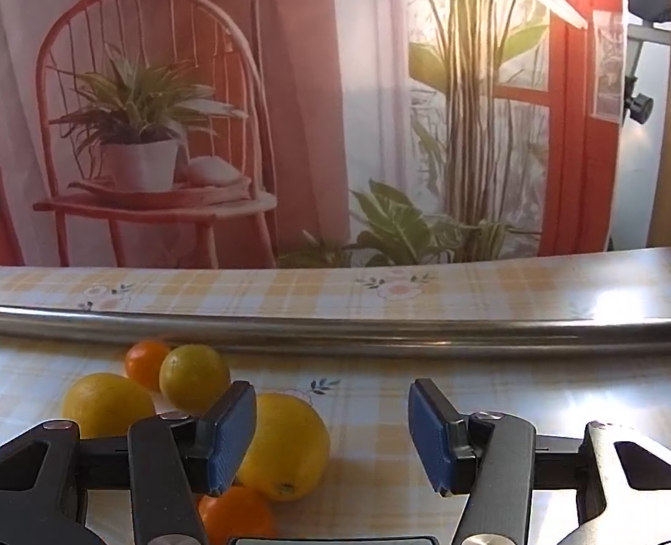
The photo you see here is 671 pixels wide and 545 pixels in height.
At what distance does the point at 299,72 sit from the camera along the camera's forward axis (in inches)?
27.51

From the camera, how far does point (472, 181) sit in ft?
2.355

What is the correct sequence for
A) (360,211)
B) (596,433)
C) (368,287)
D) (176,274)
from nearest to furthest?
(596,433) < (368,287) < (176,274) < (360,211)

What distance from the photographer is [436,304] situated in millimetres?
442

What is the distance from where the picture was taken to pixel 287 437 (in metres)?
0.257

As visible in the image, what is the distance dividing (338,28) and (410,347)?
0.476 meters

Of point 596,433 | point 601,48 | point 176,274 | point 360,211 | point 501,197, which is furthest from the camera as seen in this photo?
point 360,211

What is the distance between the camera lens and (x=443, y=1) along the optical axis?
0.612 meters

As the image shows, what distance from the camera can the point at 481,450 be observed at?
92 mm

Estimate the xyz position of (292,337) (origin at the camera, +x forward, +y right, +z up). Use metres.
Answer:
(0.378, -0.031, -0.046)

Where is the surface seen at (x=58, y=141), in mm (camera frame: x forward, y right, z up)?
(809, -472, 222)

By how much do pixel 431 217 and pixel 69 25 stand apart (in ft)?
2.090

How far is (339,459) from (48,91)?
0.782 meters

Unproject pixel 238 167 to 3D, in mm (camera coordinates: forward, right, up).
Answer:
(784, -145, 156)

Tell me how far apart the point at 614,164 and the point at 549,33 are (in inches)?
7.84

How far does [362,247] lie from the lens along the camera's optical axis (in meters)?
0.812

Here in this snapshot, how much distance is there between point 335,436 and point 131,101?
649 millimetres

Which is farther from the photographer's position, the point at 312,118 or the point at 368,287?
the point at 312,118

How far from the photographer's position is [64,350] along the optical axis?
1.337ft

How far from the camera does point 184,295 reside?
0.486 metres

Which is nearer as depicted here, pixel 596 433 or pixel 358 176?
pixel 596 433

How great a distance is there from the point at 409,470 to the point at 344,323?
0.403 ft

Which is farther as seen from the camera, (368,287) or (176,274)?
(176,274)
